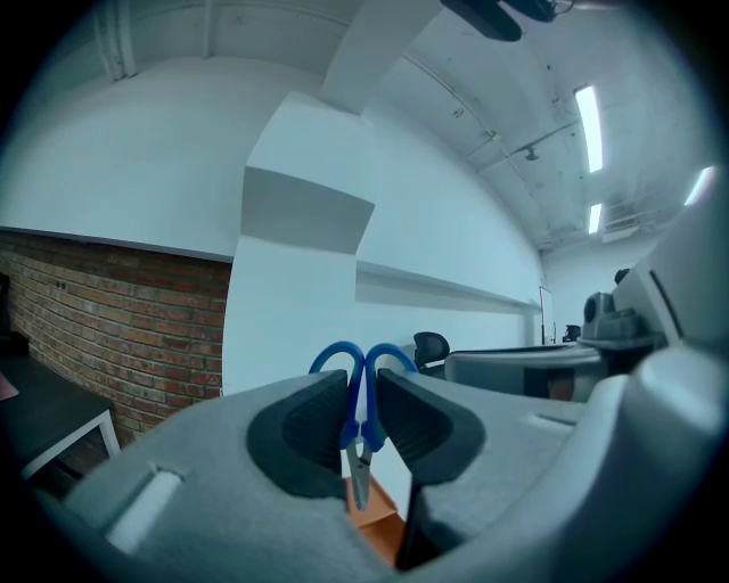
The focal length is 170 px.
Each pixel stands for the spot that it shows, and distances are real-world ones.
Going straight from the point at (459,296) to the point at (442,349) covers 52 cm.
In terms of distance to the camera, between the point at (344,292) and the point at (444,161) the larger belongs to the point at (444,161).
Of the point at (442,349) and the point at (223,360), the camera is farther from the point at (442,349).
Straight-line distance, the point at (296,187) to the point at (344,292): 37 cm.
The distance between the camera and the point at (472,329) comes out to 129 cm.
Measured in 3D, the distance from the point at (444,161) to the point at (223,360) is 204 cm.
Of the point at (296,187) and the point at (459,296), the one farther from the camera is the point at (459,296).
